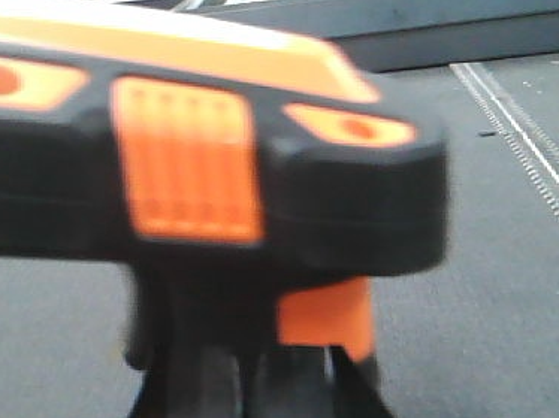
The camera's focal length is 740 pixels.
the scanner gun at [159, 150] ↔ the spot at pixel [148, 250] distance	1.4 cm.
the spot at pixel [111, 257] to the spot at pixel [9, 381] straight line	26.4 cm.
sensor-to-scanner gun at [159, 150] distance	10.1 cm.
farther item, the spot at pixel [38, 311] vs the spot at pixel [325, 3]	The spot at pixel [325, 3].
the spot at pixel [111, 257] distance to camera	10.5 cm.
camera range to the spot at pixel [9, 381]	33.8 cm.
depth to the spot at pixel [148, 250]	10.4 cm.
